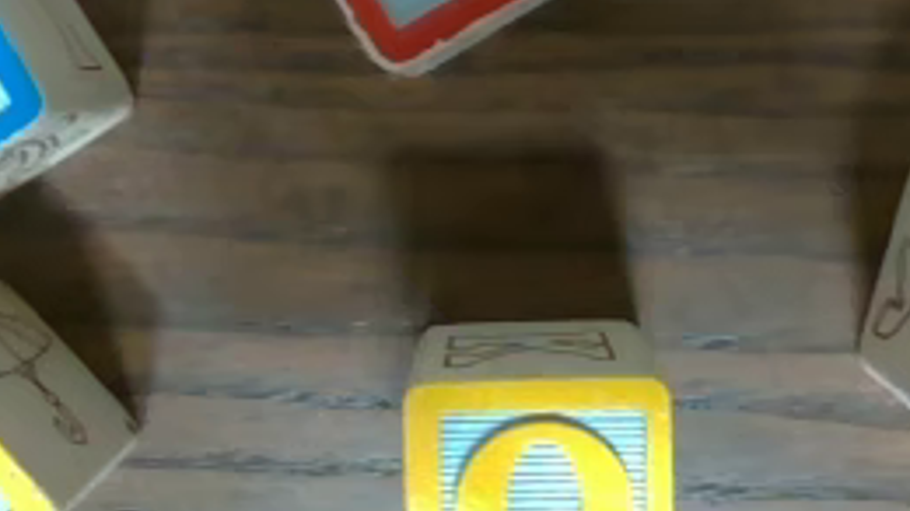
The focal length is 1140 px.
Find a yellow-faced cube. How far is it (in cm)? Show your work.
Position in the image: (540, 477)
Opposite edges: (409, 483), (675, 476)
Size in the image = √((675 − 409)² + (483 − 476)²) = 266 px
Physical size ≈ 2.9 cm
Depth = focal length × physical size / size in the image = 1140 × 2.9 / 266 = 12.4 cm
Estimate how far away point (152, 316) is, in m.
0.153
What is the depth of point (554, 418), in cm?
12.3
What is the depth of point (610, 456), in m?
0.123
